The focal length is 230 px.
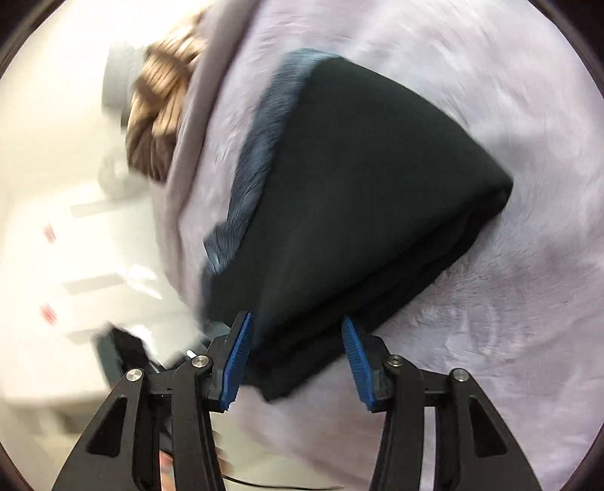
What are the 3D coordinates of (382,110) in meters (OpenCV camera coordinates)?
(0.039, -0.068, 0.087)

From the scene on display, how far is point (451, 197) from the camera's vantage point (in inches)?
2.85

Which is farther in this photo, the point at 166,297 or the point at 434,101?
the point at 166,297

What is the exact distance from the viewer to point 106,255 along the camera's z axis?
1341 mm

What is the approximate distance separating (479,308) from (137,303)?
178.6cm

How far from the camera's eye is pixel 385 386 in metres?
0.064

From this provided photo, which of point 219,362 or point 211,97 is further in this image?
point 211,97

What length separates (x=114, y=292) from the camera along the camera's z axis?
4.205 ft

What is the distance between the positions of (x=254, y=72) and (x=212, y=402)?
0.893 feet

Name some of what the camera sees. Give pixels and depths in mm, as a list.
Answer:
- brown striped cloth [158, 109]: 351 mm
- pants [359, 189]: 98 mm

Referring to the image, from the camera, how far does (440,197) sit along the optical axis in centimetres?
7.5

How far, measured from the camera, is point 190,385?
6.2cm

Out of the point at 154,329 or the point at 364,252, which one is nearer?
the point at 364,252

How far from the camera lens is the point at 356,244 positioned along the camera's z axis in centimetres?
9.8

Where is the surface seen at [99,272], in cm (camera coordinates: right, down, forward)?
(-147.8, 11.2, 126.1)

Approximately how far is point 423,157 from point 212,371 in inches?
4.60

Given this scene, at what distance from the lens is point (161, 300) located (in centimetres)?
145.5

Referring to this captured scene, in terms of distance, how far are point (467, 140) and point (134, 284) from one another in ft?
6.049
